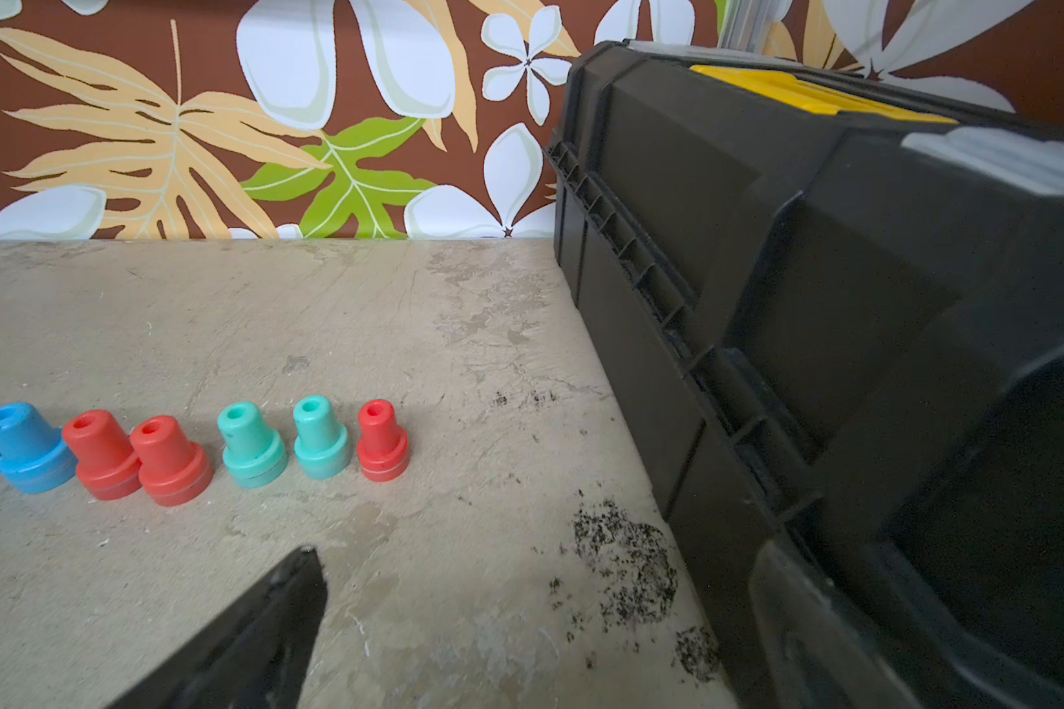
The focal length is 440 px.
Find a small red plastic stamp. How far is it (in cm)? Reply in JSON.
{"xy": [385, 441], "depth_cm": 22.4}
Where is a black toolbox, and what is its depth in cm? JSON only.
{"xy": [872, 328], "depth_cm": 11.0}
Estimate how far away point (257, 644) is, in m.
0.073
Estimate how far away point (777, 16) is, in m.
0.417
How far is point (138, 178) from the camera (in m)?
0.417
